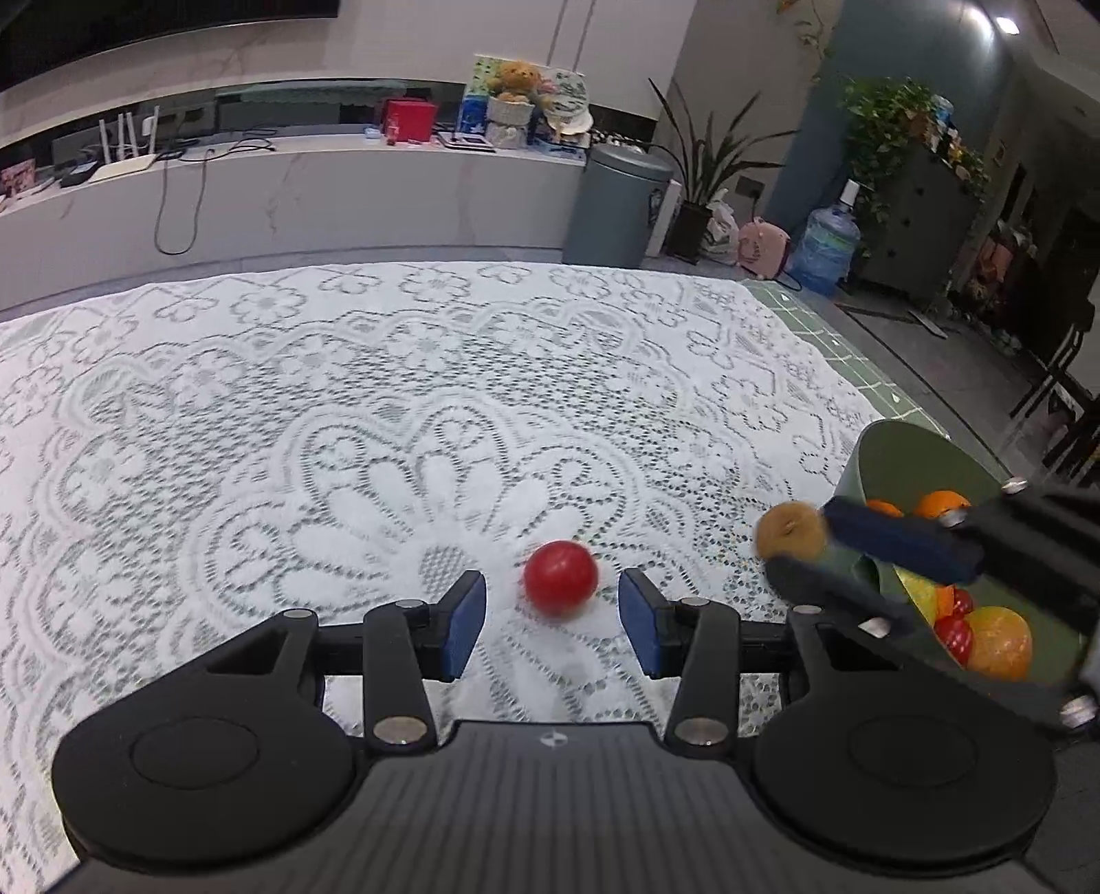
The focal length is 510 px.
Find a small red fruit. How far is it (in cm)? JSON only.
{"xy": [560, 578], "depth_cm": 20.3}
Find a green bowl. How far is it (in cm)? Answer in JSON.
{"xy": [914, 469], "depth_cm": 26.9}
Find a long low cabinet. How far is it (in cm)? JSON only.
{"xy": [311, 186], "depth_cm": 112.5}
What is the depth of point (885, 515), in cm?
13.8
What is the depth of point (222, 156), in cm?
96.3
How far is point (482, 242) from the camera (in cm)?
147.4
